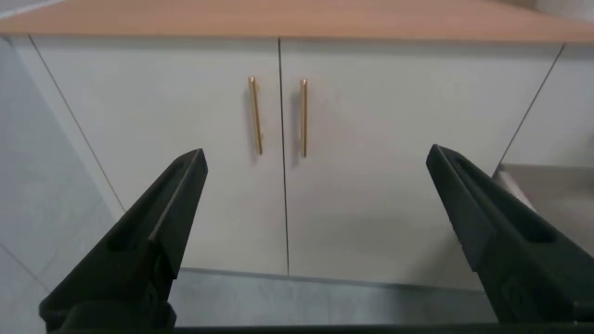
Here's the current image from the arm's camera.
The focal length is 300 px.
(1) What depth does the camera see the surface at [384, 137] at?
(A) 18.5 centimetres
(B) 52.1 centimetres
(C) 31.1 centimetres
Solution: (B) 52.1 centimetres
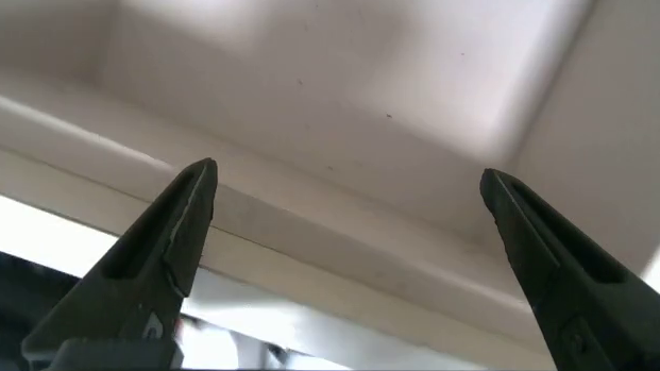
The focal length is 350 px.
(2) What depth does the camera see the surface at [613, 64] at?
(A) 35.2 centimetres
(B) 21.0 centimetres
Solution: (B) 21.0 centimetres
